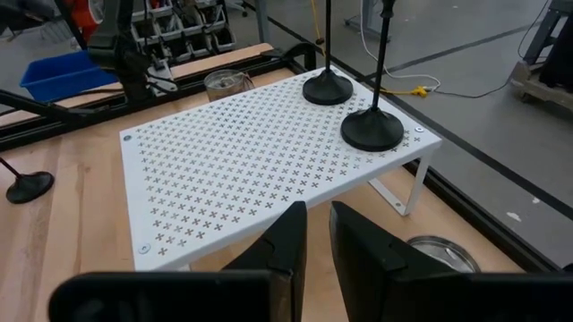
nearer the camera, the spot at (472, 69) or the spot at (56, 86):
spot at (56, 86)
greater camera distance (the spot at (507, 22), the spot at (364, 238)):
spot at (507, 22)
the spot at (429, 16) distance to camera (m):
3.26
